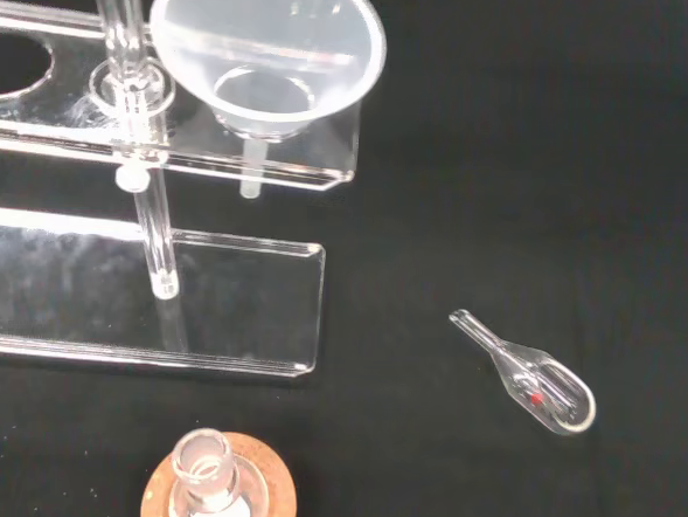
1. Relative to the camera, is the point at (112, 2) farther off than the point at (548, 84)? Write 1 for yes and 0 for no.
0
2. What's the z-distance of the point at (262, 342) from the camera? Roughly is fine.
Along the camera's viewing axis, the point at (262, 342) is 18 inches out.
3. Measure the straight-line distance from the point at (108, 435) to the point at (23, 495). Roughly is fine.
The Euclidean distance from the point at (108, 435) to the point at (23, 495) measures 2 inches.
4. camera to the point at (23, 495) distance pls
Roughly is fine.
Along the camera's viewing axis, the point at (23, 495) is 15 inches out.
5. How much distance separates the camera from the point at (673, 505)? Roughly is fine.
In this image, the depth of the point at (673, 505) is roughly 17 inches.
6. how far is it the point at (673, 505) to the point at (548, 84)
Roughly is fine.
The segment joining the point at (673, 505) and the point at (548, 84) has a length of 14 inches.
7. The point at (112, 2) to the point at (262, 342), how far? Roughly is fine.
As the crow flies, the point at (112, 2) to the point at (262, 342) is 9 inches.
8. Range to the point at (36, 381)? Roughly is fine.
Along the camera's viewing axis, the point at (36, 381) is 17 inches out.
